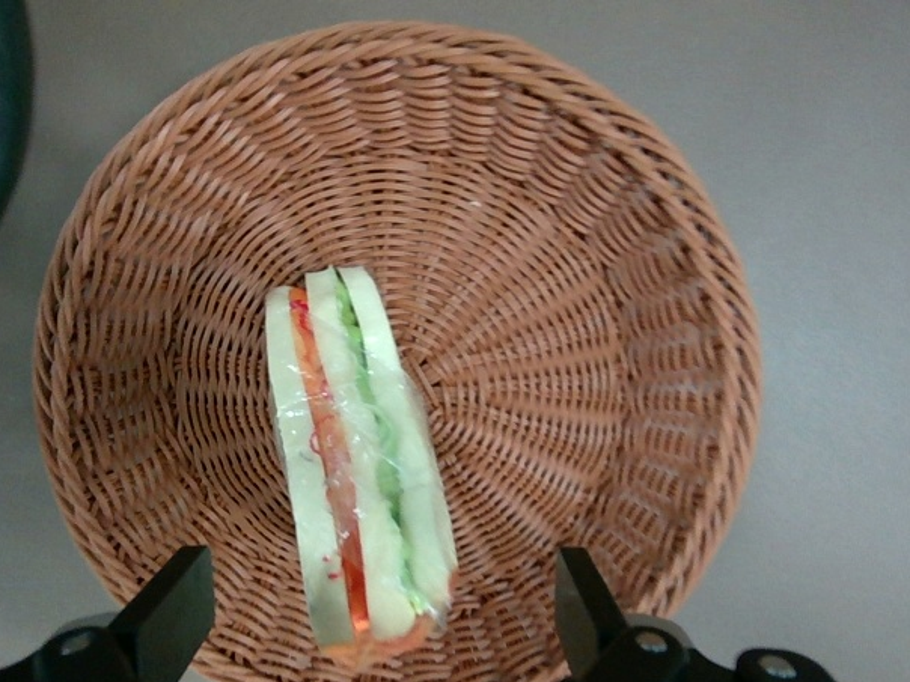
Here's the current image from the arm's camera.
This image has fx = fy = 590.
The basket located at (546, 249), as compared with the sandwich, is found further to the right in the image.
Vertical direction of the sandwich from the basket located at (546, 249) in the frame: down
